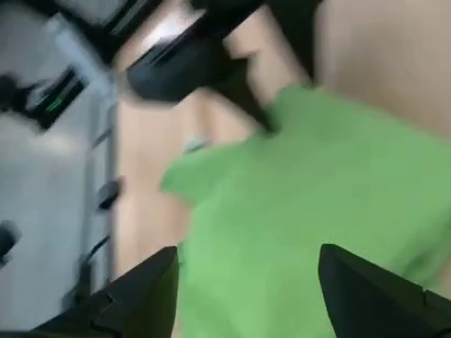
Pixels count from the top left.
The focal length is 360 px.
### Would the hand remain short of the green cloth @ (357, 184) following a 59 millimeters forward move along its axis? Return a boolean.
True

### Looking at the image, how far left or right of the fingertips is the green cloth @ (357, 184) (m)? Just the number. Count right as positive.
+0.088

